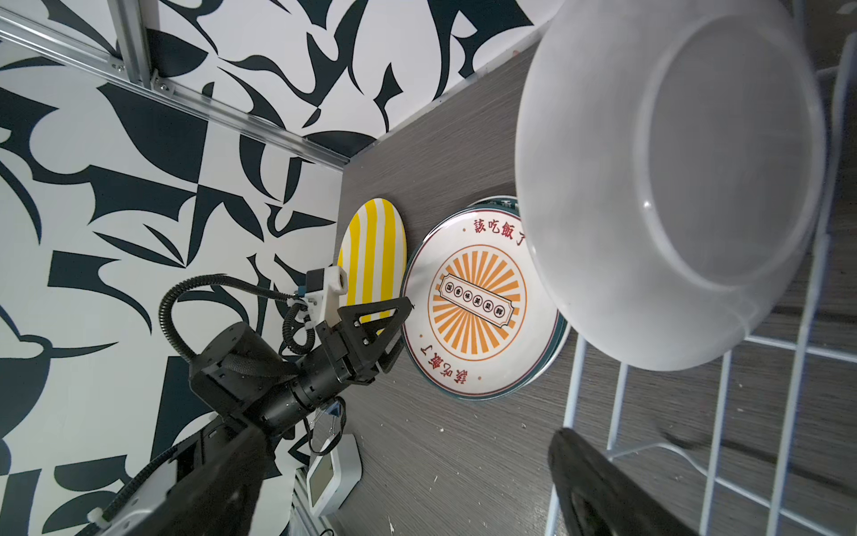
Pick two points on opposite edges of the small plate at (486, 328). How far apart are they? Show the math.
Actual size ≈ 20.4 cm
Edges: (438, 226), (512, 391)
Size in pixels = √((512 - 438)² + (391 - 226)²) = 181 px
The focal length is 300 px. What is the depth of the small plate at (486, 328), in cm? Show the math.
Depth = focal length · actual size / size in pixels = 300 · 20.4 / 181 = 33.8 cm
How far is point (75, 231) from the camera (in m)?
0.519
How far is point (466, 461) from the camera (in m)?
0.356
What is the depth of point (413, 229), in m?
0.505
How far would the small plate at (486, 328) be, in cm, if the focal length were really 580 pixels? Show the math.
Depth = focal length · actual size / size in pixels = 580 · 20.4 / 181 = 65.4 cm
